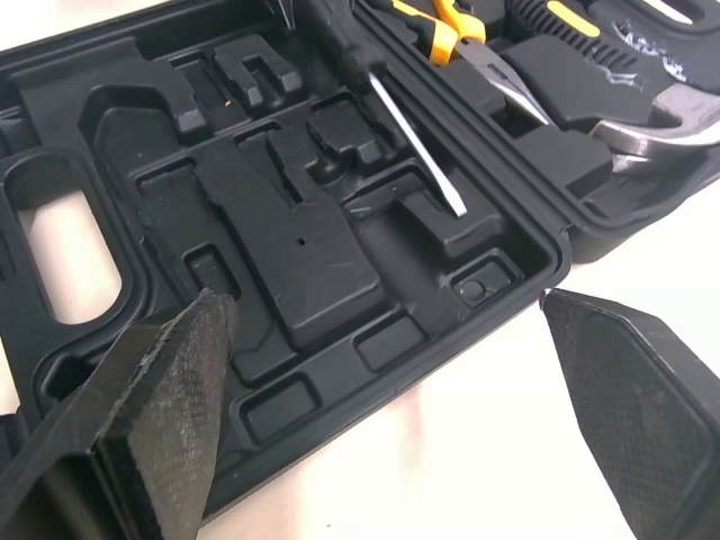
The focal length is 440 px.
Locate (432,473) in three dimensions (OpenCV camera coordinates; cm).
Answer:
(2.4, 6.7, 14.6)

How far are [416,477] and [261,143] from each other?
152 mm

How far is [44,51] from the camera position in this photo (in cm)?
21.4

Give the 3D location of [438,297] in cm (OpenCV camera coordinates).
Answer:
(3.0, 0.9, 17.0)

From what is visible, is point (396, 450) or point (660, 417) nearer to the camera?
point (660, 417)

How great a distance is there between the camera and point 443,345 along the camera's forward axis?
0.145 m

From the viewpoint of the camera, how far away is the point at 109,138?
203mm

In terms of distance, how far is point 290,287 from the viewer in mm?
162

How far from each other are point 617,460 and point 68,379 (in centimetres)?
15.4

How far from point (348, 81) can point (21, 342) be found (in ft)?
0.562

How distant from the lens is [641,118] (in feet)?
0.671

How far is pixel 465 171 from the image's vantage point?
0.188 m

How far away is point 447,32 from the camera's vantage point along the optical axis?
0.733ft

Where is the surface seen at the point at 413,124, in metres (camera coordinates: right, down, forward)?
(0.025, -0.069, 0.204)

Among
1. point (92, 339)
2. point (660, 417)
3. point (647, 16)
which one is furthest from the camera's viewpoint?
point (647, 16)

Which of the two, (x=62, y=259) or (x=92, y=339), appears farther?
(x=62, y=259)

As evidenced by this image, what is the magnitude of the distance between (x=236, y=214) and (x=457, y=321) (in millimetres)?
96

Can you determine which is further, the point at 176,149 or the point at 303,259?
the point at 176,149

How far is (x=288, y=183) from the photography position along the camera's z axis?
7.35 inches

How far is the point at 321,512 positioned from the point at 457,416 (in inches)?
2.18

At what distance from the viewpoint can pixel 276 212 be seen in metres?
0.178

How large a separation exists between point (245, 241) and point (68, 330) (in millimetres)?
66

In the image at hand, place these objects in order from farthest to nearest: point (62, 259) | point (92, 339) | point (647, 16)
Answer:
point (647, 16) → point (62, 259) → point (92, 339)
